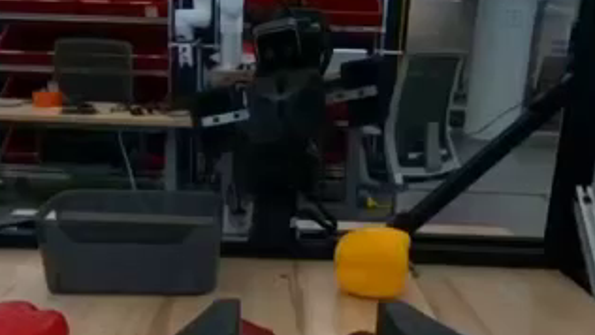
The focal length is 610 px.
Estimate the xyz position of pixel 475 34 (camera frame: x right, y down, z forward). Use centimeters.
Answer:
(133.9, -99.4, 480.8)

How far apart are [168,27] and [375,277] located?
315.8 centimetres

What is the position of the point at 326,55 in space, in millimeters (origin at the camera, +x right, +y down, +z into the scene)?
(29, -116, 654)

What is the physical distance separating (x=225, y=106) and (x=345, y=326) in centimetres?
24.6

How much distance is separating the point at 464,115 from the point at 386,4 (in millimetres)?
1197

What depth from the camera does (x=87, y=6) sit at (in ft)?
11.855

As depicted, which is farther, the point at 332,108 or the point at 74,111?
the point at 74,111

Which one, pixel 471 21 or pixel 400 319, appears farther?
pixel 471 21

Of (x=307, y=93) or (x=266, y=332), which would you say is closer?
(x=266, y=332)

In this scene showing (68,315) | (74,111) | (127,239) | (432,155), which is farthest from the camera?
(432,155)

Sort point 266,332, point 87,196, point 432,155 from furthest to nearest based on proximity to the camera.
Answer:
point 432,155, point 87,196, point 266,332

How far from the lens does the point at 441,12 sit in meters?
4.781

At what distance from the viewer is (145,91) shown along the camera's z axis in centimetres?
360.6

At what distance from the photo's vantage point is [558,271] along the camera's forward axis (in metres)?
0.760

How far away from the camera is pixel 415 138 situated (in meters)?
3.474

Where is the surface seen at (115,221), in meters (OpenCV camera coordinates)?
(-0.204, 0.060, 0.672)

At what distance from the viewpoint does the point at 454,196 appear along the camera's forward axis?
75.3 centimetres

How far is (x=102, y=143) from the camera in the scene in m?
3.500

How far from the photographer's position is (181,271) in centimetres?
61.7

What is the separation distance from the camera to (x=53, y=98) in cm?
310.6

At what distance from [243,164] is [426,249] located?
0.254 meters

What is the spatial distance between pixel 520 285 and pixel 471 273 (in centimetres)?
5.6

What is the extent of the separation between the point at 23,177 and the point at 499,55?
3.538m
